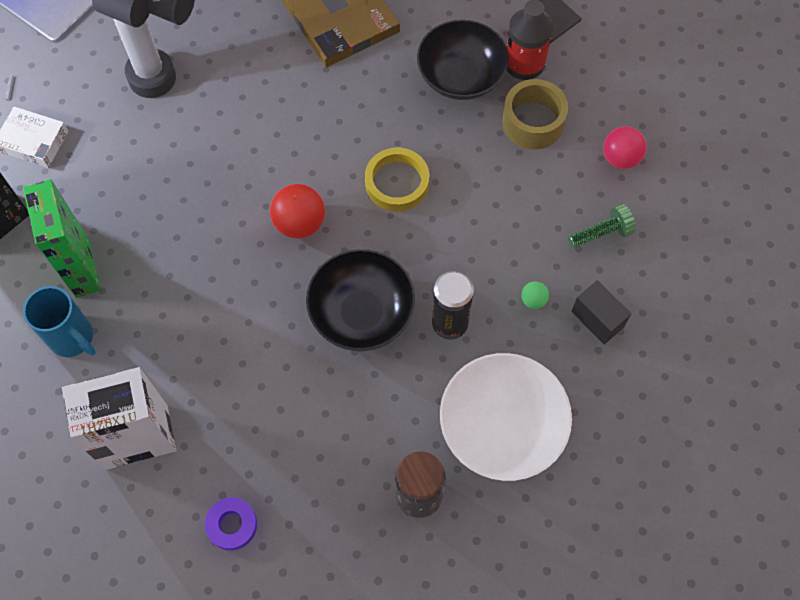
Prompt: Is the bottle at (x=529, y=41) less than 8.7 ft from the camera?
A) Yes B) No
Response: A

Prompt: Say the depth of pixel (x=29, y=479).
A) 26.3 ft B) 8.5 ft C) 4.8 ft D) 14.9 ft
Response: C

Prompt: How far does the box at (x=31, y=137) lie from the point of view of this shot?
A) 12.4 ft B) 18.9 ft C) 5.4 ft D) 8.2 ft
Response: C

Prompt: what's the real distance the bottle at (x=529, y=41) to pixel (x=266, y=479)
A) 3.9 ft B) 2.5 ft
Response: B

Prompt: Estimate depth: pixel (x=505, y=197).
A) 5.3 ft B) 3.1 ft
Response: A

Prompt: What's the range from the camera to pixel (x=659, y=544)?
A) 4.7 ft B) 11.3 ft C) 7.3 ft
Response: A

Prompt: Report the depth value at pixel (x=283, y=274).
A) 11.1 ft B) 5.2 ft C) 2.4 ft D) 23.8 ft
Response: B

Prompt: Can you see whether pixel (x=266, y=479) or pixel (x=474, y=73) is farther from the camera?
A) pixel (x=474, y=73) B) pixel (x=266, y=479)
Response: A

